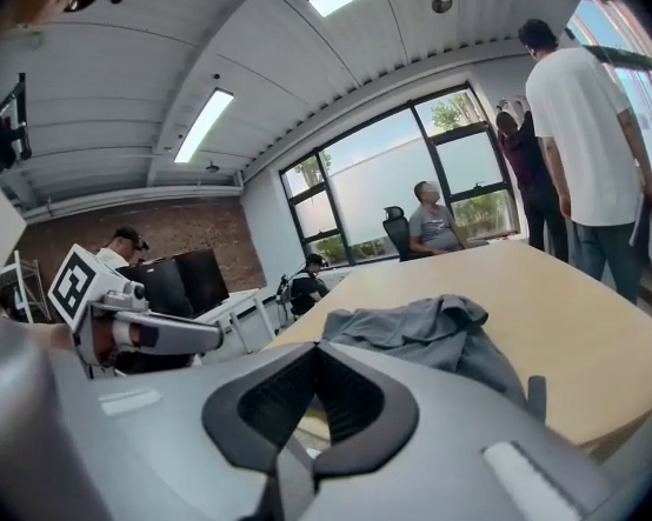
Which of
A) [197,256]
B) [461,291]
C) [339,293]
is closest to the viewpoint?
[461,291]

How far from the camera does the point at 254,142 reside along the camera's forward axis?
7.975 ft

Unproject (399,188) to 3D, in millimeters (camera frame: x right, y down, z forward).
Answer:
(1066, -1031, 2358)

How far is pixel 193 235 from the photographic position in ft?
8.692

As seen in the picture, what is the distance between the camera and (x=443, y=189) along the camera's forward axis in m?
2.041

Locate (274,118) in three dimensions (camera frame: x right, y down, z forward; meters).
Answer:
(-0.702, -1.989, 2.011)

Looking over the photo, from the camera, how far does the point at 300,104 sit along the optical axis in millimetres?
1885

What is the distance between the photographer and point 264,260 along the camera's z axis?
12.121ft

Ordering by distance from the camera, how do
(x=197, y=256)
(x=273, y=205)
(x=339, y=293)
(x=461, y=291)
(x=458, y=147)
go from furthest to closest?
(x=273, y=205) → (x=458, y=147) → (x=197, y=256) → (x=339, y=293) → (x=461, y=291)

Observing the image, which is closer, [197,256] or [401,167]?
[197,256]

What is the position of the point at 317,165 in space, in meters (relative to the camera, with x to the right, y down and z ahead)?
(-0.146, -1.662, 2.858)

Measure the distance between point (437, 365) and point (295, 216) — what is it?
3305 millimetres

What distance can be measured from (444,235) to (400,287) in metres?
1.207

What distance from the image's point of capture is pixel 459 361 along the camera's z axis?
0.793ft

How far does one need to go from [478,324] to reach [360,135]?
2940 millimetres

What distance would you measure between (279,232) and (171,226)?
1.926 m

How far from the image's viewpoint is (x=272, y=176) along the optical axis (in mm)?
3013

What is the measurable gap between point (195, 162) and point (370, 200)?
2877 mm

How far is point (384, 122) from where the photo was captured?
2153mm

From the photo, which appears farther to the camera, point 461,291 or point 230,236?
point 230,236

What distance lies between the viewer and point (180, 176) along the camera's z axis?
2.358 m

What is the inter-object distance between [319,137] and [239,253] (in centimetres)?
263.1
